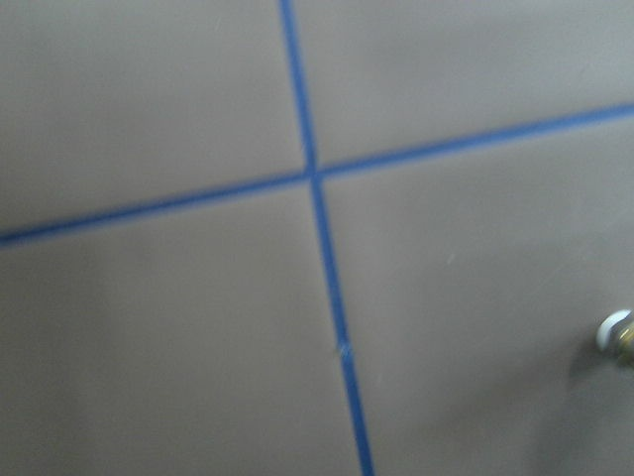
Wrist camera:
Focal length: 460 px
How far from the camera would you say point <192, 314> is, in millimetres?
364 millimetres
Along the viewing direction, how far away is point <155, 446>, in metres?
0.371 metres
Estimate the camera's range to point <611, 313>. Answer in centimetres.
34.4 centimetres
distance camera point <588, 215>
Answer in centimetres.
34.1 centimetres
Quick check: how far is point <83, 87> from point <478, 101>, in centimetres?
30.4 centimetres
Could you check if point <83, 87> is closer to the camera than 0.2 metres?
No
